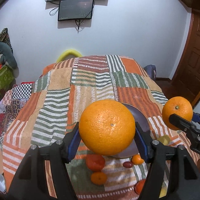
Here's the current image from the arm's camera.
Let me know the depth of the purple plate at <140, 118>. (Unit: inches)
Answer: 12.0 inches.
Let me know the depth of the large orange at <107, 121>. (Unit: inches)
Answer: 3.4 inches.
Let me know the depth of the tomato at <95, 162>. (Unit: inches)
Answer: 7.2 inches.
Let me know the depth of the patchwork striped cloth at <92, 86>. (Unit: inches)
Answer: 17.1 inches.
